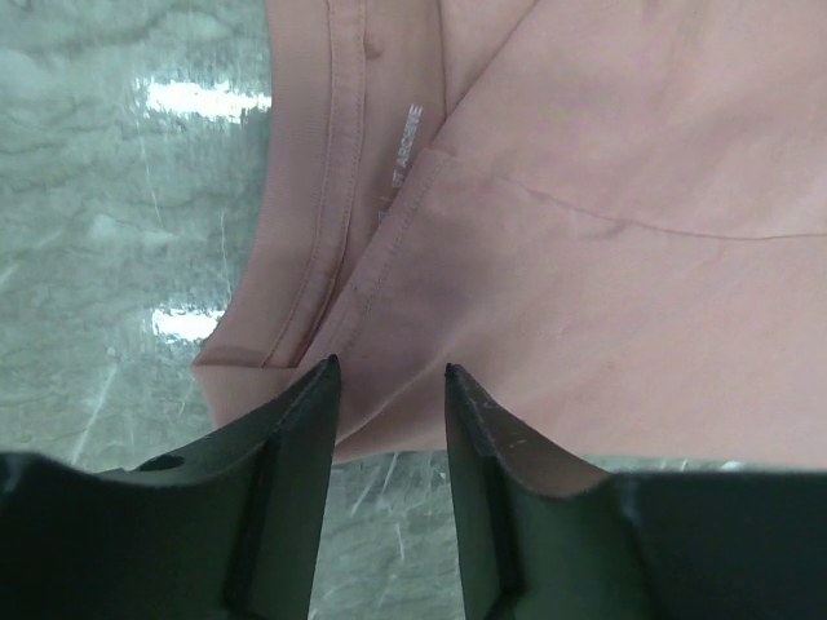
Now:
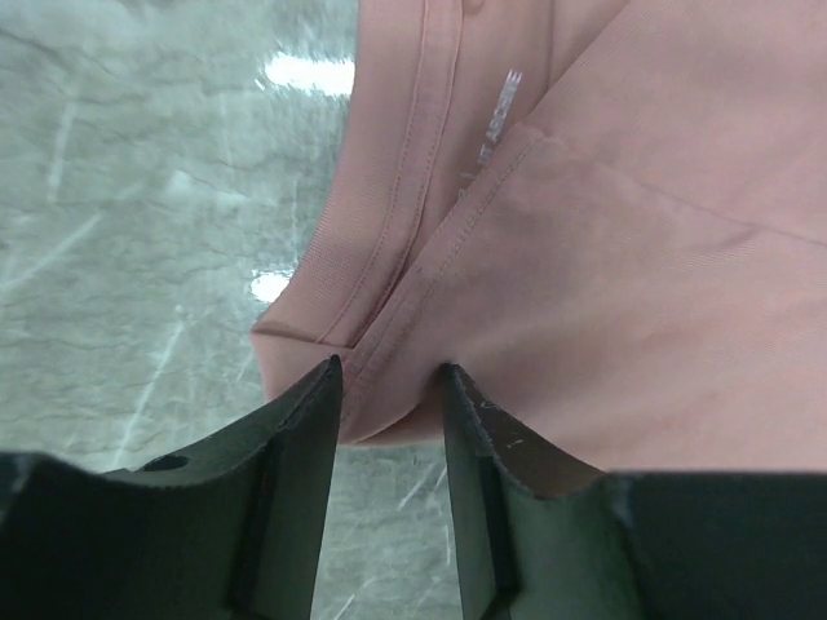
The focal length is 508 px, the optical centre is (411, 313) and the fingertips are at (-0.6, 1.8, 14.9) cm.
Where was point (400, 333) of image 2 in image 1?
[342, 351]
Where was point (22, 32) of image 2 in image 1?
out of view
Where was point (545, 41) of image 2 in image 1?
[440, 78]
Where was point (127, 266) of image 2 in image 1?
[50, 315]
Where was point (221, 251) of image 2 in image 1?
[152, 289]
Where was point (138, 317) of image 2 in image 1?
[67, 364]
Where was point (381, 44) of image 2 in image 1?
[294, 87]
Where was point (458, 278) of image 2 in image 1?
[392, 290]
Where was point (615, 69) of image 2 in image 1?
[498, 101]
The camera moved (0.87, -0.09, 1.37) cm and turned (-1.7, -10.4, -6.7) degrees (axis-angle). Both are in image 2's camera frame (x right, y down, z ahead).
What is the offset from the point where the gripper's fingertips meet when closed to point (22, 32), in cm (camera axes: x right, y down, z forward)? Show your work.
Same point in image 1: out of view, so can't triangulate
Depth by eye ~ 13.4 cm
Right of the camera ~ -10.4 cm
Down from the camera ~ -7.5 cm
From the fingertips = (right, down, depth) - fingertips = (-10.4, -7.5, 13.4) - (-0.6, 1.8, 14.9) = (-9.8, -9.3, -1.5) cm
If I closed now, would that point be between the fingertips? no
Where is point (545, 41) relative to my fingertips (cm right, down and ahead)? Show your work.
Same point in image 1: (440, 78)
Lens distortion: small
Corrected for the turn = (440, 78) rotated by (1.7, 10.4, 6.7) degrees = (565, 62)
Shift in y = 62 - 41 = 21 px
Pixels from centre = 62 - 313 = -251 px
Depth = (focal length * move down - pixels from centre * move ahead) / shift = (508 * (-0.09) - (-251) * 1.37) / 21 = (-45.72 - (-343.87)) / 21 = 298.15 / 21 = 14.2 cm
Right of the camera = (x - centre x) * depth / focal length = (545 - 411) * 14.2 / 508 = 3.7 cm
Down from the camera = (y - centre y) * depth / focal length = (41 - 313) * 14.2 / 508 = -7.6 cm
From the fingertips = (right, down, depth) - fingertips = (3.7, -7.6, 14.2) - (-0.6, 1.8, 14.9) = (4.3, -9.4, -0.7) cm
If I closed now, would that point be between the fingertips? no
